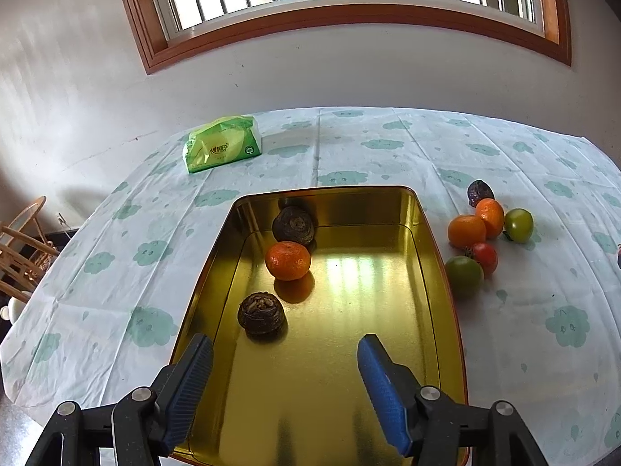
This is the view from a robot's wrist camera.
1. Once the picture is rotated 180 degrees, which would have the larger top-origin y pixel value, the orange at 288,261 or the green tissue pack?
The green tissue pack.
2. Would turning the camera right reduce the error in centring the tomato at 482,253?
Yes.
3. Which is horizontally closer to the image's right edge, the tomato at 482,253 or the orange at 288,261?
The tomato.
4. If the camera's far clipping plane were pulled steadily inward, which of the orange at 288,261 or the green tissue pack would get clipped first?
The green tissue pack.
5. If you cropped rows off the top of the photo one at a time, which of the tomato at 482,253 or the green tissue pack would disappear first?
The green tissue pack.
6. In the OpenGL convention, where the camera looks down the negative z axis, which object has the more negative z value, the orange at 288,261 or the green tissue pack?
The green tissue pack.
